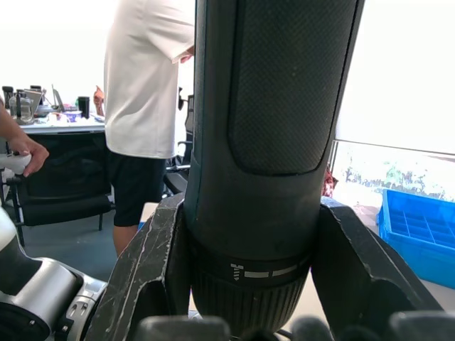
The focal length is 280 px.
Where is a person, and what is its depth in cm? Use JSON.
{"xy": [150, 85], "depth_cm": 92.1}
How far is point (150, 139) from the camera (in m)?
0.959
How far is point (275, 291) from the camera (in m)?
0.071
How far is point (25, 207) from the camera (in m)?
1.122
